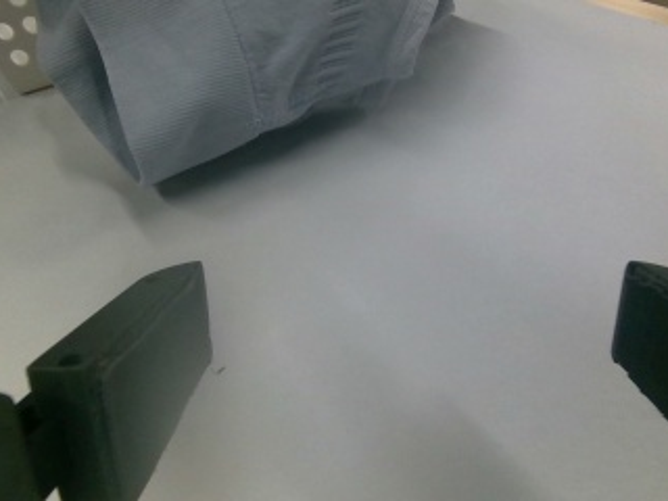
From the camera, how far is the spot at (472, 97)? Reply in plain English. -> Approximately 272 millimetres.
Need the closer of the spot at (138, 406) and the spot at (134, 230) to the camera. Reply in plain English. -> I'd say the spot at (138, 406).
Depth to the spot at (658, 63), please. Reply in plain English. -> Roughly 285 millimetres from the viewpoint.
Verify: the spot at (575, 441) has smaller depth from the camera than the spot at (295, 226). Write 1 for yes and 0 for no. -> 1
Estimate the camera's range to the spot at (420, 458). Reply in plain English. -> Somewhere near 136 millimetres.
Please compute the straight-line distance between the spot at (658, 63) and the spot at (575, 441). Reply in plain English. -> The distance is about 278 millimetres.
Any idea how far the spot at (138, 406) is from the spot at (472, 97)? Reply in plain English. -> About 261 millimetres apart.
Using depth, how far is the spot at (295, 226) from the spot at (420, 458)? Reply in plain English. -> Approximately 112 millimetres.
